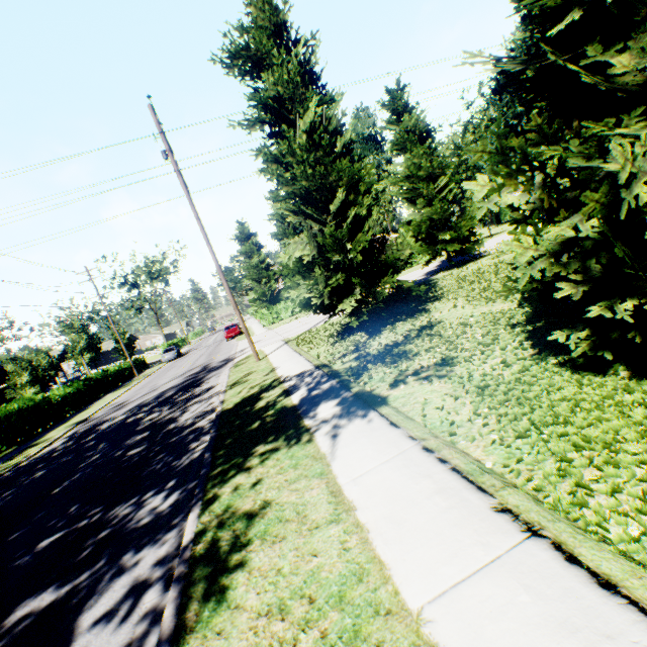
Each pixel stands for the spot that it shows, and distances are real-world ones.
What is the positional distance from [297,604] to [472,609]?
4.62 feet

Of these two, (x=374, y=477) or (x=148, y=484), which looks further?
(x=148, y=484)

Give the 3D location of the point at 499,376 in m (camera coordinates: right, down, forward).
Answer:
(2.94, 0.89, 5.40)

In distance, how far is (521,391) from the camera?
464 cm

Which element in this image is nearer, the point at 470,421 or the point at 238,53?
the point at 470,421

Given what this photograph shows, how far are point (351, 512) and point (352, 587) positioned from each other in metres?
0.86

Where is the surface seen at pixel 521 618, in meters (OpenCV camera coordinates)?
(1.27, 1.89, 2.07)

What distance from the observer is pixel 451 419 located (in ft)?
15.5

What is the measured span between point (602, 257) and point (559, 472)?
2.27 m

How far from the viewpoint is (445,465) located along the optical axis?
3.69 meters

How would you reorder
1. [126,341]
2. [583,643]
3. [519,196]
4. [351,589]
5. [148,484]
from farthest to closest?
[126,341] > [148,484] > [519,196] > [351,589] > [583,643]

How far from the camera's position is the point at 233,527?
405 cm

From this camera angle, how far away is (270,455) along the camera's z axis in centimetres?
554

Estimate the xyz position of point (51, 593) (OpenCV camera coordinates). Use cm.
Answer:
(-364, 361, 432)

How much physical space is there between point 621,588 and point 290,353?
41.2 feet

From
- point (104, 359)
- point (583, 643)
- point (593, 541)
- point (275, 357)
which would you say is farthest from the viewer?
point (104, 359)

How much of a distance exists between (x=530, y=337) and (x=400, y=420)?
342 cm

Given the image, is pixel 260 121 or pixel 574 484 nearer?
pixel 574 484

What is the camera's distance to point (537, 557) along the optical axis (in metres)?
2.39

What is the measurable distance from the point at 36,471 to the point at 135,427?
327 cm

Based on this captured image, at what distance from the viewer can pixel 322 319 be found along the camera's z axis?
2217 cm

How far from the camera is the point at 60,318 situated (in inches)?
1470

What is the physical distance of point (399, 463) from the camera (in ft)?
13.2
